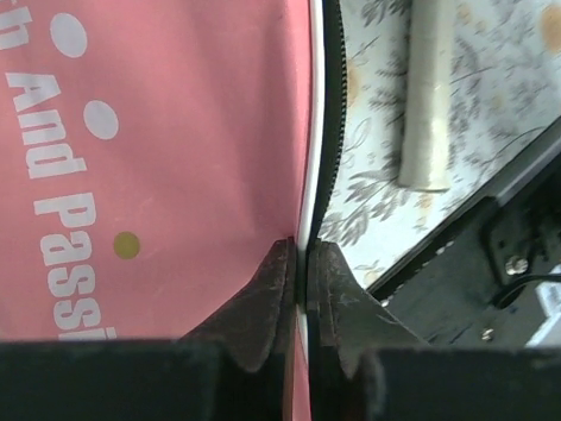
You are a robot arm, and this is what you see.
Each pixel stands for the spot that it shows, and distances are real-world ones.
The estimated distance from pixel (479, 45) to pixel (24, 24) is 29.2cm.
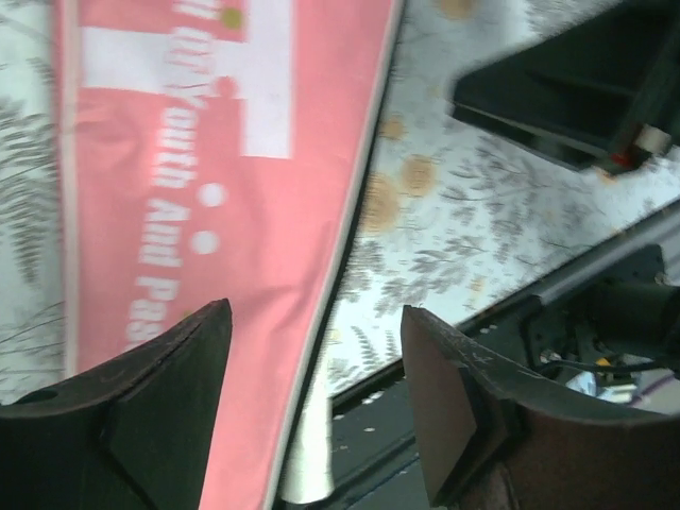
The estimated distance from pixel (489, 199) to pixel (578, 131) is 15.5cm.
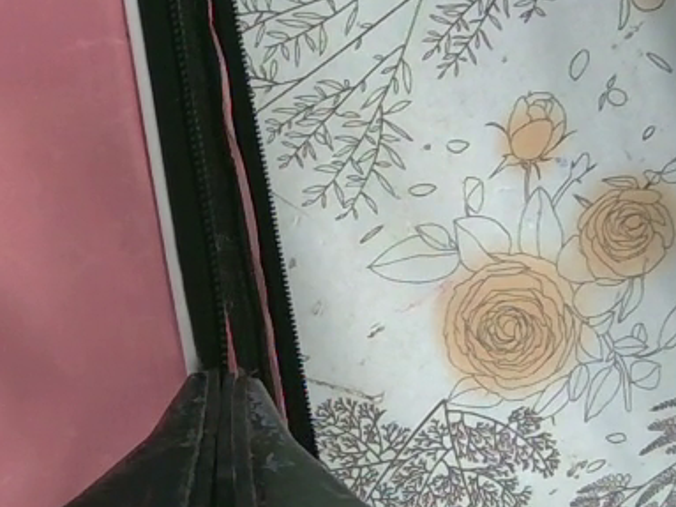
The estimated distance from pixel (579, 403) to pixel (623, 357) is 1.8cm.
